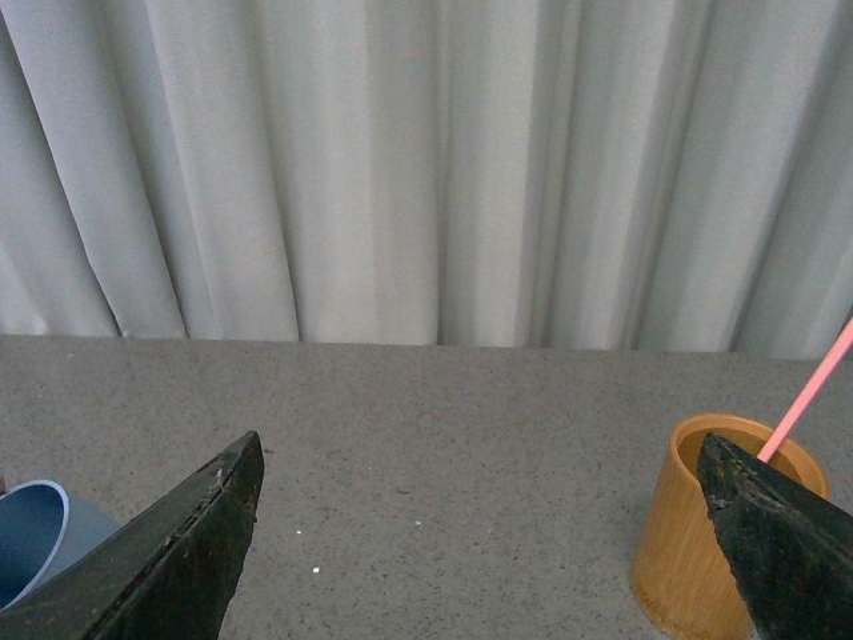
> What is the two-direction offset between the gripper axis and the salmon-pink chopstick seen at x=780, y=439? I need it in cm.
right: 20.0 cm, down: 14.3 cm
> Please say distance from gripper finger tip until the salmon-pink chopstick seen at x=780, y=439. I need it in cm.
29.4 cm
